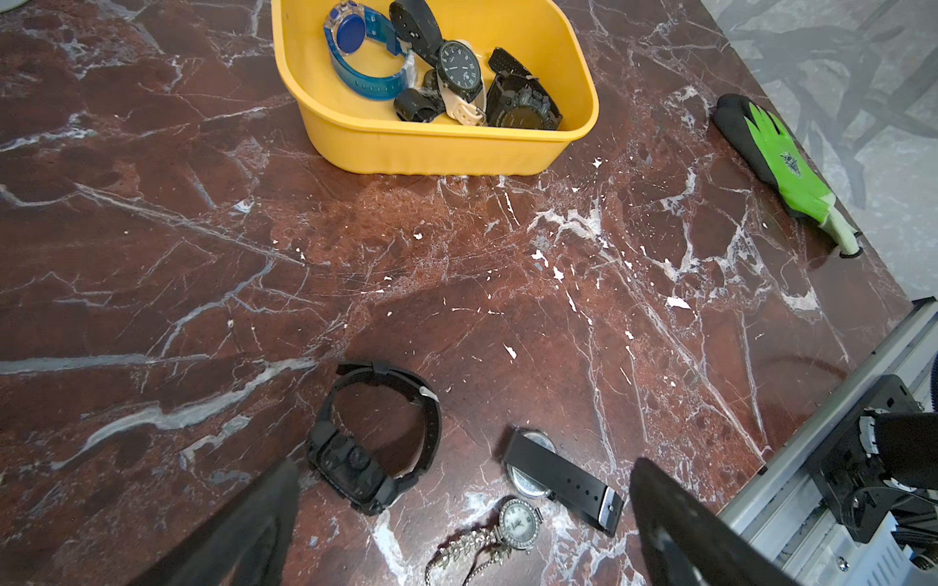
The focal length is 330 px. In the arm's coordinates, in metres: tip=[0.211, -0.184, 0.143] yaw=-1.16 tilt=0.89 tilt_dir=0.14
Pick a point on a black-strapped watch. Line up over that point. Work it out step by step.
Black-strapped watch: at (337, 456)
Where the gripper would land: (403, 452)
Offset right in the picture ≈ -0.039 m
Offset up in the picture ≈ 0.001 m
Picture right, in the arm's axes = (cos(yaw), sin(yaw)) = (cos(-1.16), sin(-1.16)) = (0.399, -0.917)
Picture up, in the arm's axes = (-sin(yaw), cos(yaw)) = (0.917, 0.399)
Move = offset right × picture right + offset up × picture up = -0.039 × (0.399, -0.917) + 0.001 × (0.917, 0.399) = (-0.015, 0.036) m
Goal = tip + move = (0.211, -0.184) + (-0.015, 0.036) = (0.196, -0.148) m
Distance to move = √((-0.015)² + 0.036²) = 0.039 m
Lined up already (within 0.02 m)? 0.039 ≥ 0.02, so no
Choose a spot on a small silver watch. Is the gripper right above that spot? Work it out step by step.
Small silver watch: at (516, 532)
Where the gripper would land: (403, 452)
Offset right in the picture ≈ 0.072 m
Offset up in the picture ≈ -0.045 m
Picture right, in the arm's axes = (cos(yaw), sin(yaw)) = (cos(-1.16), sin(-1.16)) = (0.399, -0.917)
Picture up, in the arm's axes = (-sin(yaw), cos(yaw)) = (0.917, 0.399)
Move = offset right × picture right + offset up × picture up = 0.072 × (0.399, -0.917) + (-0.045) × (0.917, 0.399) = (-0.013, -0.084) m
Goal = tip + move = (0.211, -0.184) + (-0.013, -0.084) = (0.198, -0.268) m
Distance to move = √((-0.013)² + (-0.084)²) = 0.085 m
Lined up (within 0.02 m)? 0.085 ≥ 0.02, so no
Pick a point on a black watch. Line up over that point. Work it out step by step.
Black watch: at (451, 57)
Where the gripper would land: (403, 452)
Offset right in the picture ≈ 0.014 m
Offset up in the picture ≈ 0.282 m
Picture right, in the arm's axes = (cos(yaw), sin(yaw)) = (cos(-1.16), sin(-1.16)) = (0.399, -0.917)
Picture up, in the arm's axes = (-sin(yaw), cos(yaw)) = (0.917, 0.399)
Move = offset right × picture right + offset up × picture up = 0.014 × (0.399, -0.917) + 0.282 × (0.917, 0.399) = (0.264, 0.100) m
Goal = tip + move = (0.211, -0.184) + (0.264, 0.100) = (0.475, -0.084) m
Distance to move = √(0.264² + 0.100²) = 0.282 m
Lined up already (within 0.02 m)? 0.282 ≥ 0.02, so no
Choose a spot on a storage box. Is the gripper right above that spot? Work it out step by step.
Storage box: at (356, 131)
Where the gripper would land: (403, 452)
Offset right in the picture ≈ -0.050 m
Offset up in the picture ≈ 0.180 m
Picture right, in the arm's axes = (cos(yaw), sin(yaw)) = (cos(-1.16), sin(-1.16)) = (0.399, -0.917)
Picture up, in the arm's axes = (-sin(yaw), cos(yaw)) = (0.917, 0.399)
Move = offset right × picture right + offset up × picture up = -0.050 × (0.399, -0.917) + 0.180 × (0.917, 0.399) = (0.145, 0.118) m
Goal = tip + move = (0.211, -0.184) + (0.145, 0.118) = (0.356, -0.066) m
Distance to move = √(0.145² + 0.118²) = 0.187 m
Lined up (within 0.02 m)? 0.187 ≥ 0.02, so no
